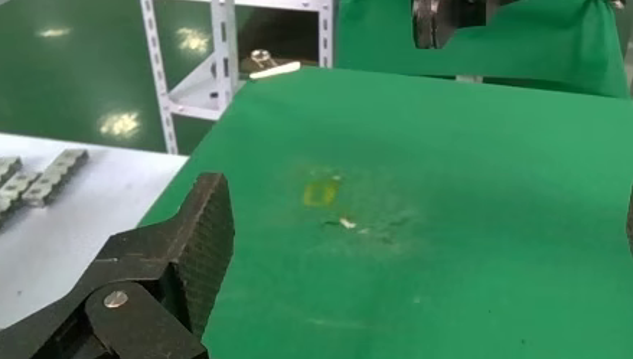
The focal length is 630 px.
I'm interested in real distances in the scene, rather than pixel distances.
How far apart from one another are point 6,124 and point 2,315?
194.7 centimetres

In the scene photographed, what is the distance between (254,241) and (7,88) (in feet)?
7.80

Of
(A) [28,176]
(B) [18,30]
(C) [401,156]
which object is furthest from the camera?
(B) [18,30]

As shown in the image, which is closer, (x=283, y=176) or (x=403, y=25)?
(x=283, y=176)

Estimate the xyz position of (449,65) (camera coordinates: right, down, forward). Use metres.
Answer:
(0.296, -0.254, 1.362)

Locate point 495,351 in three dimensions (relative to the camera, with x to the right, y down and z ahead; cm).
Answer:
(14.3, 13.7, 49.4)

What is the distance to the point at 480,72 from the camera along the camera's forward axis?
4.442 feet

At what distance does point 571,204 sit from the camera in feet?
2.09

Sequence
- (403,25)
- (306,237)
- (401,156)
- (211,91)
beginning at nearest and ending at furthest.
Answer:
(306,237)
(401,156)
(403,25)
(211,91)

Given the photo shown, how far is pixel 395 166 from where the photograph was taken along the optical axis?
2.286 ft

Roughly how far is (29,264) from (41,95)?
6.656 ft

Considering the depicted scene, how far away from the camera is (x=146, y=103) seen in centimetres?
251.8

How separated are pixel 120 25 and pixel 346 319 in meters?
2.90

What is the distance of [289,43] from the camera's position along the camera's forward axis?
270.9 cm

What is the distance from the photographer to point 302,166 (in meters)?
0.70

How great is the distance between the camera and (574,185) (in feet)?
2.17

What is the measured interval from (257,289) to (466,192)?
0.25 meters

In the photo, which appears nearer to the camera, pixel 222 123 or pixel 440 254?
pixel 440 254

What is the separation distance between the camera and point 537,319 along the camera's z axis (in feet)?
1.70

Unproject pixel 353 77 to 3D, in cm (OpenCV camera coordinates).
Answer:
(5.4, -14.3, 86.9)

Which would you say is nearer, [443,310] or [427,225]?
[443,310]

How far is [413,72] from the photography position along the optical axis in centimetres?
139.0

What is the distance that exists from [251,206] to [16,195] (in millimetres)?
366
